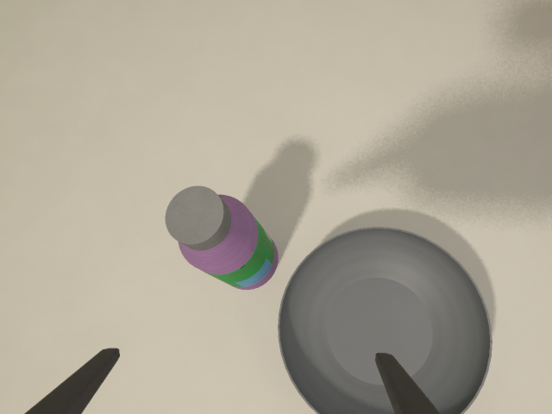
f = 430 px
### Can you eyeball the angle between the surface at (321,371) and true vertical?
Roughly 60°.

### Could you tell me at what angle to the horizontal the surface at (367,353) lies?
Roughly 0°.

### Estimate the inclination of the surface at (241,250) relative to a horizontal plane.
Roughly 67°.

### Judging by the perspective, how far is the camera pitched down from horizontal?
Roughly 69°.

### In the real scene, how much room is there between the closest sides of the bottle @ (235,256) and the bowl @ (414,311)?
Roughly 1.8 centimeters.

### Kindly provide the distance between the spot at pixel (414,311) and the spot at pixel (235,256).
Roughly 12.4 centimeters.

